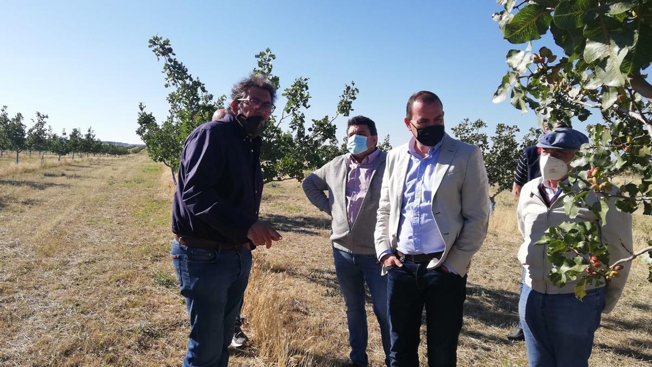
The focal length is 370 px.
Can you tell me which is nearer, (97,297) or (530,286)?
(530,286)

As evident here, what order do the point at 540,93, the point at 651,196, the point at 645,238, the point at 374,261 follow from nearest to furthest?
the point at 651,196
the point at 540,93
the point at 374,261
the point at 645,238

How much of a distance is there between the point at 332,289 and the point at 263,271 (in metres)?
1.08

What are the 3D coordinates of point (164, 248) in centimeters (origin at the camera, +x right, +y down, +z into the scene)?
(-330, 132, 755)

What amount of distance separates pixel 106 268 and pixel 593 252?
687 centimetres

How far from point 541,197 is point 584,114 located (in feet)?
3.03

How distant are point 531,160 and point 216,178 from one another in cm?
313

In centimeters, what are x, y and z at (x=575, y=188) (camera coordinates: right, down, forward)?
(109, 2, 162)

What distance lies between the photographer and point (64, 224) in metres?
9.48

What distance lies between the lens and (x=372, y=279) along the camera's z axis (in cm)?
305

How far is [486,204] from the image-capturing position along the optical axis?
231 centimetres

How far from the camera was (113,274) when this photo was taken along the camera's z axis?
19.1 feet

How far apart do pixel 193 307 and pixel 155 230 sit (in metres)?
8.02

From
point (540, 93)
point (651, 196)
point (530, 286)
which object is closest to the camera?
point (651, 196)

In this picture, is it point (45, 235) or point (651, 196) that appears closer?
point (651, 196)

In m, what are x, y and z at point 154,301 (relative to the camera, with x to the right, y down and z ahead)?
(-2.19, 1.51, 4.72)

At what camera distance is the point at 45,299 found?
477 cm

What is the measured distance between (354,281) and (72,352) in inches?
108

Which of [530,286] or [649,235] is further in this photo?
[649,235]

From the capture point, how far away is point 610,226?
1.97 meters

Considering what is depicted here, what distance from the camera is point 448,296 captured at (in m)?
2.25

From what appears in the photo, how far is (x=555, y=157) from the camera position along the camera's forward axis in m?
2.25

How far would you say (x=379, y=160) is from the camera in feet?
10.8
